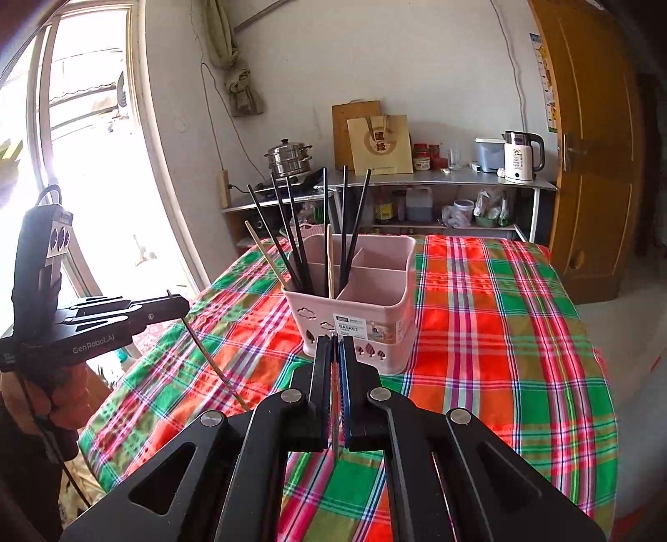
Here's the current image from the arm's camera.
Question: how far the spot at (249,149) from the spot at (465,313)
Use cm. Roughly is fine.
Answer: 174 cm

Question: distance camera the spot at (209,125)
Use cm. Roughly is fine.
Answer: 121 cm

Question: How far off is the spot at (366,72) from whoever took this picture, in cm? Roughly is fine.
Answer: 116 cm

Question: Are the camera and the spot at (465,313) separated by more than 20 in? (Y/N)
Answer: N

